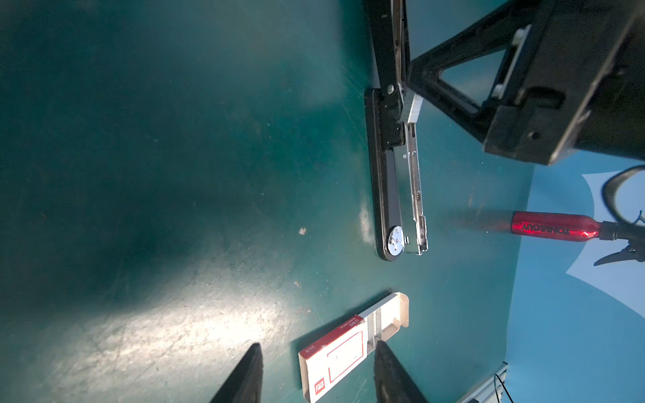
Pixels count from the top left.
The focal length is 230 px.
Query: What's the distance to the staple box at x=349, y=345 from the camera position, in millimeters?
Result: Approximately 199mm.
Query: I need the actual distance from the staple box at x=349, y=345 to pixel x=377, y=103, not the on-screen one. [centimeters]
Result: Approximately 19.8cm.
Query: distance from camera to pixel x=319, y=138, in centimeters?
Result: Approximately 17.2cm.
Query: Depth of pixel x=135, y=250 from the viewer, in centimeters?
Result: Approximately 11.4cm.
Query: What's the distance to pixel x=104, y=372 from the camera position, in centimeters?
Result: Approximately 11.2cm.
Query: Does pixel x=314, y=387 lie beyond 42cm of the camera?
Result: No.
